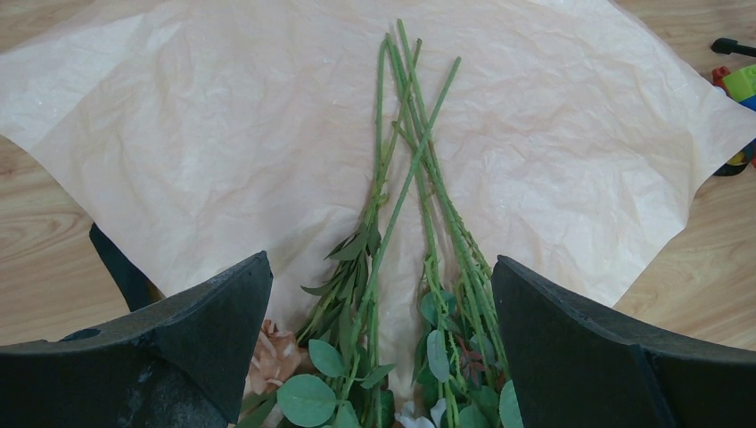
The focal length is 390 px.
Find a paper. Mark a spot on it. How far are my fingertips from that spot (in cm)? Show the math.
Where the fingertips would meet: pixel (381, 263), depth ≈ 14.9 cm
Paper: pixel (187, 106), depth ≈ 32.7 cm
Ahead = object depth − fingertip depth = 32.7 − 14.9 = 17.8 cm
Right of the fingertips ≈ -16.8 cm
Down from the fingertips ≈ -11.3 cm
Straight-line distance = √(ahead² + right² + down²) = √(17.8² + (-16.8)² + (-11.3)²) = 27.0 cm
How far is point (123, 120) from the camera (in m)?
0.317
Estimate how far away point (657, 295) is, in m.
0.386
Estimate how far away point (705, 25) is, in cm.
46.8
